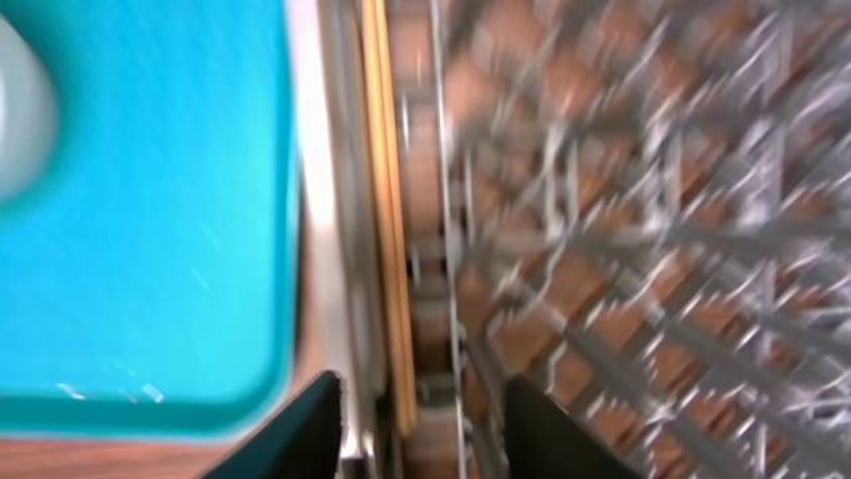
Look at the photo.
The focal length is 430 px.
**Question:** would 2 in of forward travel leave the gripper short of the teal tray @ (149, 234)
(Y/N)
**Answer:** Y.

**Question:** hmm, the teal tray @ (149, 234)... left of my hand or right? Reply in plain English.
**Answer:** For alignment with the teal tray @ (149, 234), the direction of travel is left.

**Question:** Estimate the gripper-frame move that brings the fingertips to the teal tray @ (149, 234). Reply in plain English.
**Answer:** The fingertips will meet the teal tray @ (149, 234) after a gripper-frame move of 5.6 in to the left, 0.8 in down and 5.2 in forward.

